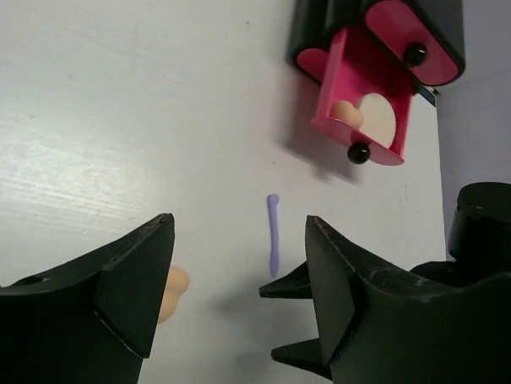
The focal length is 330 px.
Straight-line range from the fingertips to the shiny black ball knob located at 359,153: 33.9 cm.
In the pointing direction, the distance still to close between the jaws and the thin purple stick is 17.7 cm.
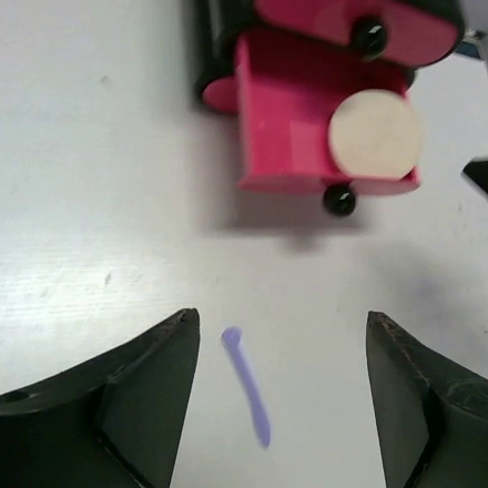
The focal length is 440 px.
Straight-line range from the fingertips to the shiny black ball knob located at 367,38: 26.3 cm.
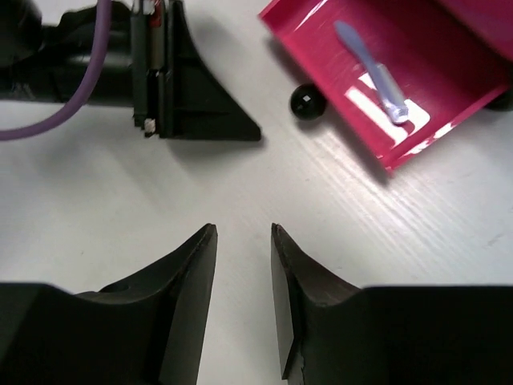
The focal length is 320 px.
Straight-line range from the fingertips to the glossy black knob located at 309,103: 14.1 cm.
